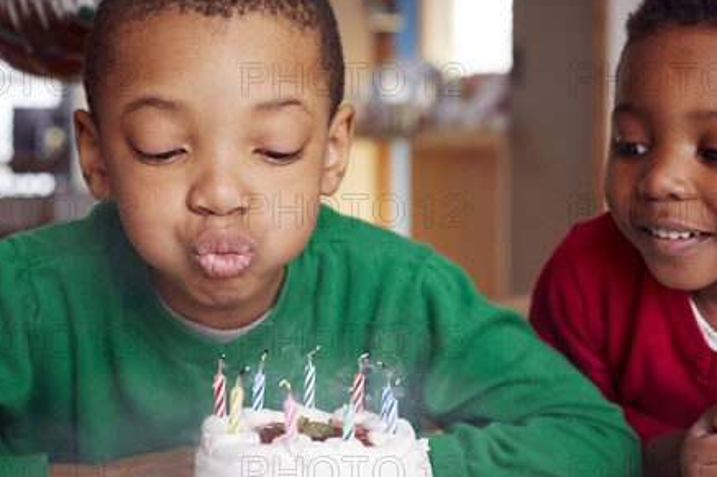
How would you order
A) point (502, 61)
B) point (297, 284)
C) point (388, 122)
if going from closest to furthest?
point (297, 284)
point (388, 122)
point (502, 61)

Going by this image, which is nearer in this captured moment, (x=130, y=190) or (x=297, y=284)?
(x=130, y=190)

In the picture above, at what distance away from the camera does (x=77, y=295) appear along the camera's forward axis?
1110mm

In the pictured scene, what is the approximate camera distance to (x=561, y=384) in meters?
1.08

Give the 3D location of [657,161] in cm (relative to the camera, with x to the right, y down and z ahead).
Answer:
(27, -7, 107)

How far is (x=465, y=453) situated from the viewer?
1002 mm

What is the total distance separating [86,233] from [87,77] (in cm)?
17

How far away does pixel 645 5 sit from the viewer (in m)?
1.15

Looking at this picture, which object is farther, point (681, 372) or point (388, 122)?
point (388, 122)

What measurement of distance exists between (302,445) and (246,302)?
1.44ft

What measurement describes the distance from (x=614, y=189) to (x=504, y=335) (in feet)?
0.57

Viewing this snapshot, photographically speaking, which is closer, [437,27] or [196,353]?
[196,353]

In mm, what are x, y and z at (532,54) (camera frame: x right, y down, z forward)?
(522, -552, 3542)

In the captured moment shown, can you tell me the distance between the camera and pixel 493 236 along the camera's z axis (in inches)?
157

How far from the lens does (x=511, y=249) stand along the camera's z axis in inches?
143

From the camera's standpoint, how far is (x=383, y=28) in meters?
5.91

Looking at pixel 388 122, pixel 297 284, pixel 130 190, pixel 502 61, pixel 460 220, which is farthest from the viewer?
pixel 502 61

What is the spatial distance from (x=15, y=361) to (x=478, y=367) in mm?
422

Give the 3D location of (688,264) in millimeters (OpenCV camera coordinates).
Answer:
(312, 25, 1106)

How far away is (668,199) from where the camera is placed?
3.48 ft

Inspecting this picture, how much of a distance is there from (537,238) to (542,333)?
1.95m

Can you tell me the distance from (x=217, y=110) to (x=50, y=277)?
312mm

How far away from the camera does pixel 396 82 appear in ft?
16.9
